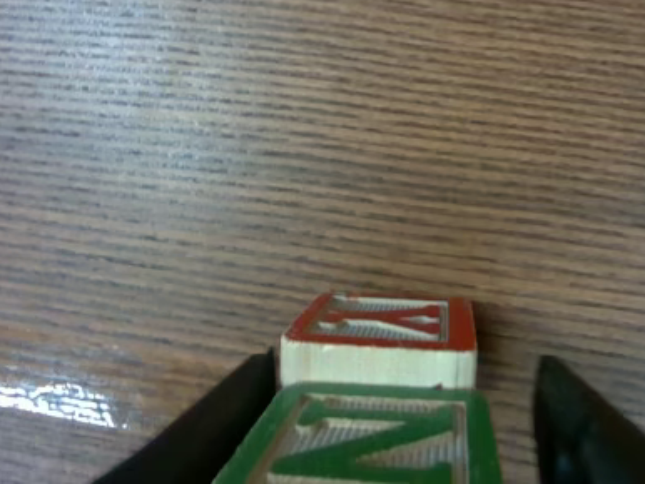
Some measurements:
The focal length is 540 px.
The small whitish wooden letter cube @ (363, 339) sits 8cm from the camera.
